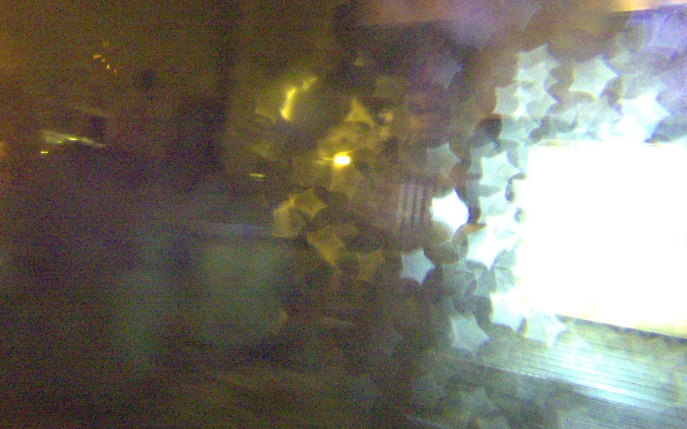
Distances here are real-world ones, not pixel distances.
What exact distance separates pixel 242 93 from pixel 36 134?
6072mm

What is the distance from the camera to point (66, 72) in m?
11.5

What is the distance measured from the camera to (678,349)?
8046mm

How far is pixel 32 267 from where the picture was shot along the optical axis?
3.00m

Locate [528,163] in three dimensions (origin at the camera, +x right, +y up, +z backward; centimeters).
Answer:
(313, 83, -985)

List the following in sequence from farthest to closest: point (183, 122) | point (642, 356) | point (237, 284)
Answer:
point (183, 122) > point (642, 356) > point (237, 284)

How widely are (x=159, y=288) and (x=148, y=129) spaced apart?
9.96 m

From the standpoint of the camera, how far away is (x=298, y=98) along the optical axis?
708 inches

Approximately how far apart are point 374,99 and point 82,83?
747 centimetres

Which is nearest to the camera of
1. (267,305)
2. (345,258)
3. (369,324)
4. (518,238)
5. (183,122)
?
(267,305)

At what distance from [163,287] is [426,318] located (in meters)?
4.75

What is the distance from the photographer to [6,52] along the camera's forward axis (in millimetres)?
10091

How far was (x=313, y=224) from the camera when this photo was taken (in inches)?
573

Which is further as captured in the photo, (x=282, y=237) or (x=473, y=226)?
(x=473, y=226)

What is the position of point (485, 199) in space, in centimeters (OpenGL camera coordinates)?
(247, 25, -1012)

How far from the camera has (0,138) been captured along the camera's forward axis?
9788 millimetres

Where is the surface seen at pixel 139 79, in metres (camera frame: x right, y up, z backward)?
(-4.73, 3.00, -12.86)

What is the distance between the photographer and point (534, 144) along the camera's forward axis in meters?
9.83

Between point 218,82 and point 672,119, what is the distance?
35.1 ft

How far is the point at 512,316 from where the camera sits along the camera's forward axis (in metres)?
9.23

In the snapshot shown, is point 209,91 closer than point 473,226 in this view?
No

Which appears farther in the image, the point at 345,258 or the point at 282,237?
the point at 345,258

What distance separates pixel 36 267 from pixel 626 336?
848cm
